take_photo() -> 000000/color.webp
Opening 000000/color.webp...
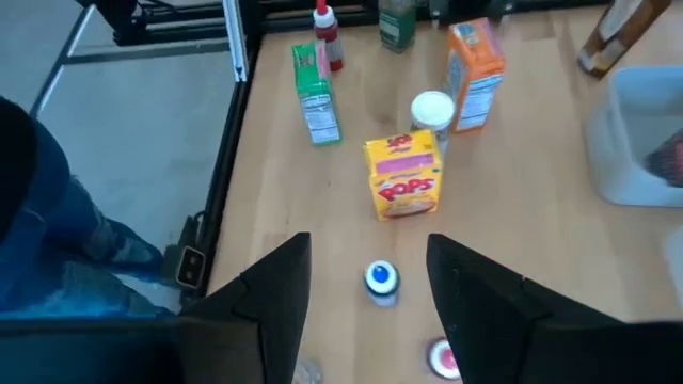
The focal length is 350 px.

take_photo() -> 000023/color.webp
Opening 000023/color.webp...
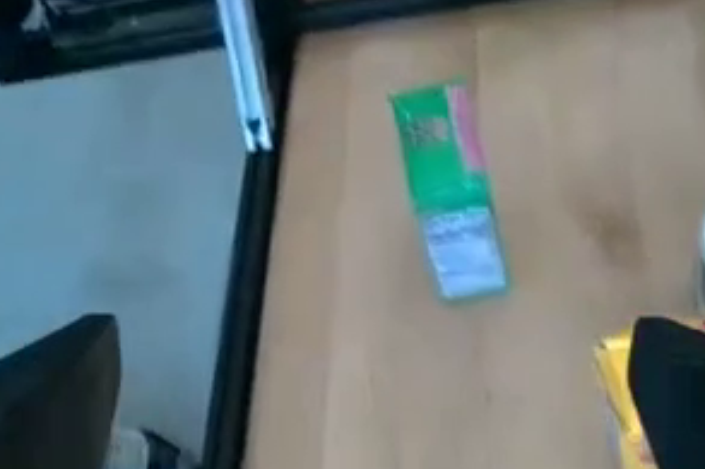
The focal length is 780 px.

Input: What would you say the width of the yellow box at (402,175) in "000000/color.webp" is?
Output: Around 2.8 inches, I'd say.
